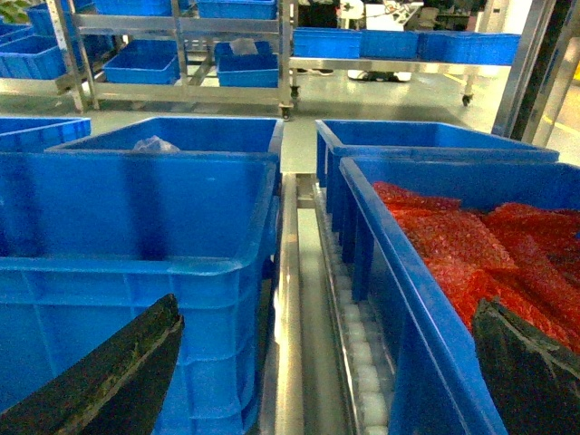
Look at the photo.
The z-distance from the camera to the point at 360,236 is 44cm.
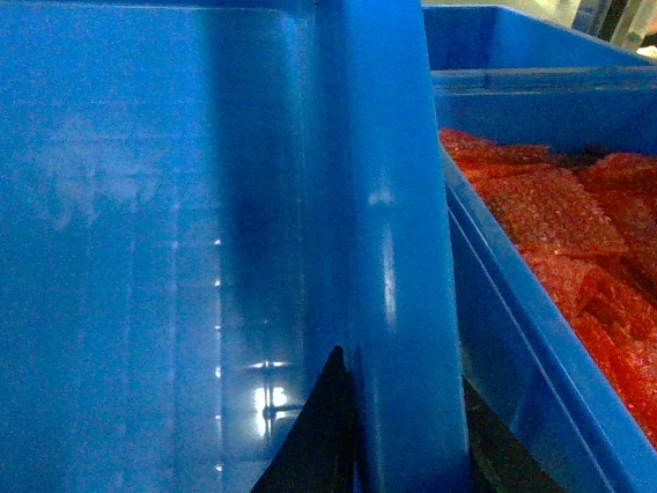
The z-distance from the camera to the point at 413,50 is 9cm.
